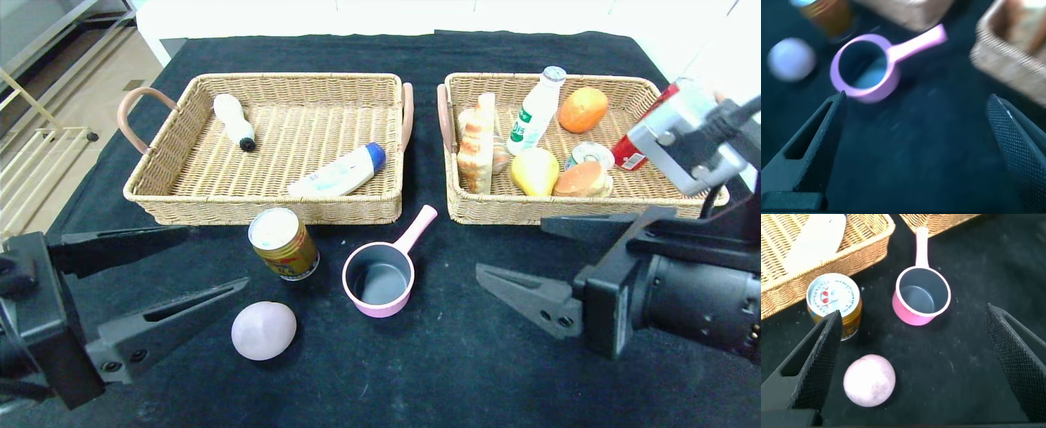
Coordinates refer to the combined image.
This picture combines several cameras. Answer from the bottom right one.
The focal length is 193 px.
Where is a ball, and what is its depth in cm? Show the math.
Location: (869, 380)
Endpoints: (850, 400), (888, 362)
Size in the image = √((888 − 850)² + (400 − 362)²) = 54 px
Actual size ≈ 6.7 cm
Depth = focal length × actual size / size in the image = 193 × 6.7 / 54 = 23.9 cm
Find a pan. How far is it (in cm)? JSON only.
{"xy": [922, 297], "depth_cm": 34.9}
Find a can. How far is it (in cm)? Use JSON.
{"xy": [834, 303], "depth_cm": 22.4}
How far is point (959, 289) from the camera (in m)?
0.379
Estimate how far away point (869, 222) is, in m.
0.359
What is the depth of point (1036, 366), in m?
0.073
